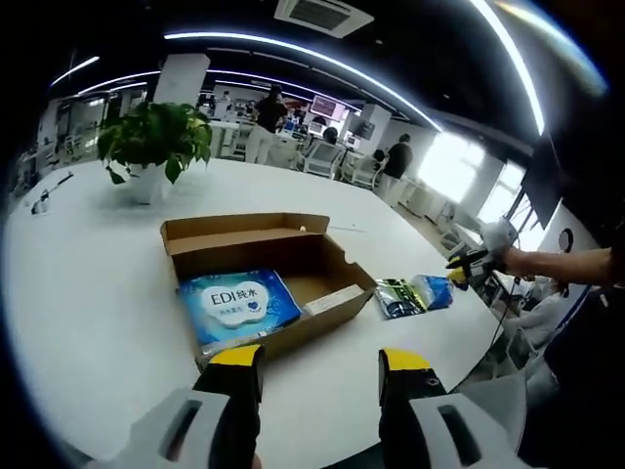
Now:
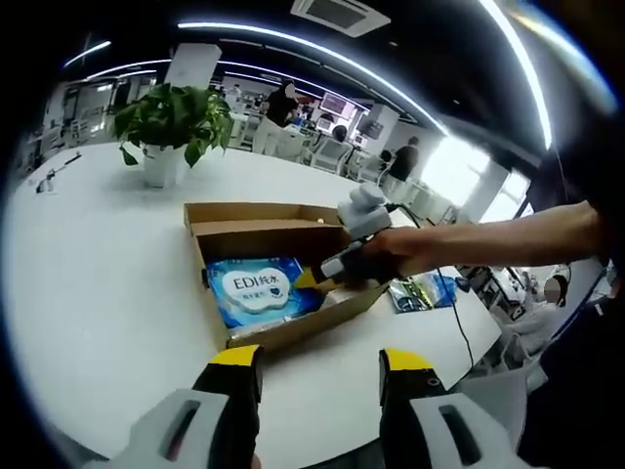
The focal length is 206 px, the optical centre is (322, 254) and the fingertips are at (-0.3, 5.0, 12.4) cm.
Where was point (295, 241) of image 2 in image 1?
[275, 252]
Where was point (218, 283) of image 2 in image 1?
[195, 300]
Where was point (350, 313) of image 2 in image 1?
[333, 323]
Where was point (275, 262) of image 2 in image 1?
[254, 275]
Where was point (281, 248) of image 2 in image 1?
[261, 260]
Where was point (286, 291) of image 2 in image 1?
[264, 305]
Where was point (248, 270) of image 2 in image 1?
[226, 285]
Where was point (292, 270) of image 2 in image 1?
[272, 282]
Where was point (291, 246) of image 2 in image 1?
[271, 258]
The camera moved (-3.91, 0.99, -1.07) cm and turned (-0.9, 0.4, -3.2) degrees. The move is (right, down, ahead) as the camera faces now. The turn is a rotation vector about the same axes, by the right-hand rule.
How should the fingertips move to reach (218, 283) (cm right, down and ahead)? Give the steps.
In image 1: (195, 300)
Lens distortion: too large to triangulate
Estimated depth ≈ 25.4 cm
Right of the camera ≈ -14.2 cm
Down from the camera ≈ 4.0 cm
From the fingertips = (right, down, depth) - fingertips = (-14.2, 4.0, 25.4) - (-0.3, 5.0, 12.4) = (-13.9, -1.0, 13.0) cm
Would closing now pinch that exact spot? no
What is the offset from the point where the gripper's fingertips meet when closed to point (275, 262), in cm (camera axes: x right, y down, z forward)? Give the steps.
In image 1: (254, 275)
Lens distortion: too large to triangulate
Estimated depth ≈ 34.5 cm
Right of the camera = (x - centre x) × depth / focal length = (275 - 322) × 34.5 / 206 = -7.9 cm
Down from the camera = (y - centre y) × depth / focal length = (262 - 254) × 34.5 / 206 = 1.3 cm
From the fingertips = (right, down, depth) - fingertips = (-7.9, 1.3, 34.5) - (-0.3, 5.0, 12.4) = (-7.6, -3.7, 22.1) cm
Would closing now pinch that exact spot? no
